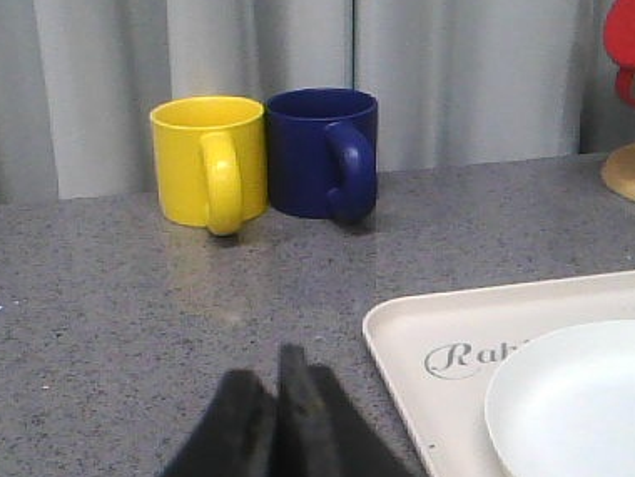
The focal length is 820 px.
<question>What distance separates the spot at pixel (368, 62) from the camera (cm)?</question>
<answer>The depth is 68.0 cm.</answer>
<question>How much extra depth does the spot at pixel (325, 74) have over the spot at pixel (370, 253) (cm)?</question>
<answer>by 9.7 cm</answer>
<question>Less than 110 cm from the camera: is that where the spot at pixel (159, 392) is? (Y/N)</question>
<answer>Y</answer>
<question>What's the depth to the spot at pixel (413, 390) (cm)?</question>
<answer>Maybe 43.0 cm.</answer>
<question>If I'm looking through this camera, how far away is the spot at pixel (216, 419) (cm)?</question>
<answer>Roughly 10.2 cm from the viewpoint.</answer>
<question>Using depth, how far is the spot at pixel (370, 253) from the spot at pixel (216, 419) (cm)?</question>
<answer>Straight line: 48.1 cm.</answer>
